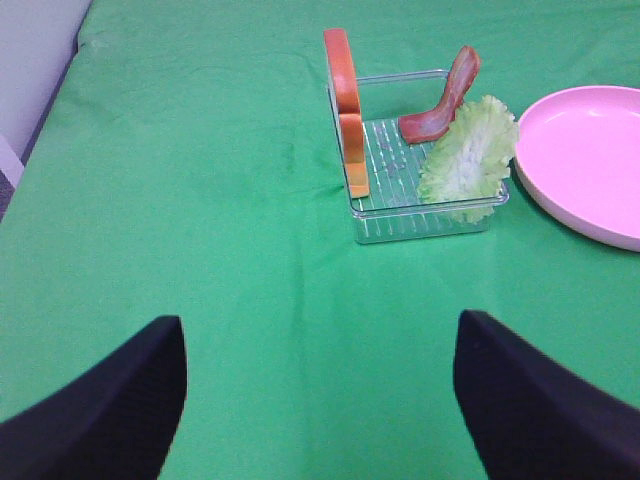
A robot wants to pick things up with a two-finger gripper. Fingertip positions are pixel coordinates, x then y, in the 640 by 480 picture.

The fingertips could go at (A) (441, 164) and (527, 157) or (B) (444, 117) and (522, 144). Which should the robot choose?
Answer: A

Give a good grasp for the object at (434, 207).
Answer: [[422, 143], [518, 158]]

